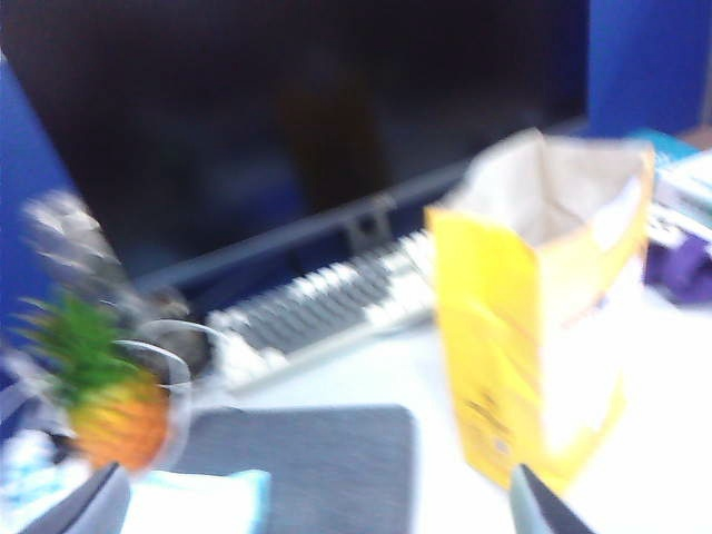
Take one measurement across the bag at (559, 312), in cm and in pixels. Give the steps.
Real size ≈ 14.5 cm
Edge pixels: (438, 300), (629, 319)
Apparent size = √((629 − 438)² + (319 − 300)²) = 192 px
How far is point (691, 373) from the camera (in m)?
0.524
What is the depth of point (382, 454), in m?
0.498
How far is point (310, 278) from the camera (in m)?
0.738
